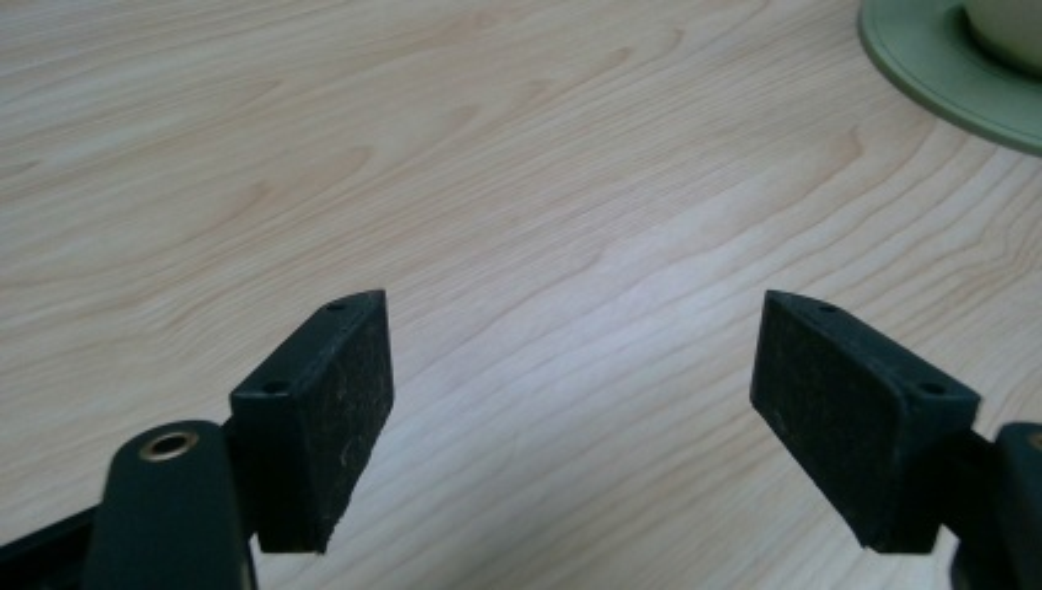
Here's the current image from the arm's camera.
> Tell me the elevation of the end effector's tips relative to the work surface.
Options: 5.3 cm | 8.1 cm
5.3 cm
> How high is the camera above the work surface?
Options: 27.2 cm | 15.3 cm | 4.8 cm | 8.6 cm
15.3 cm
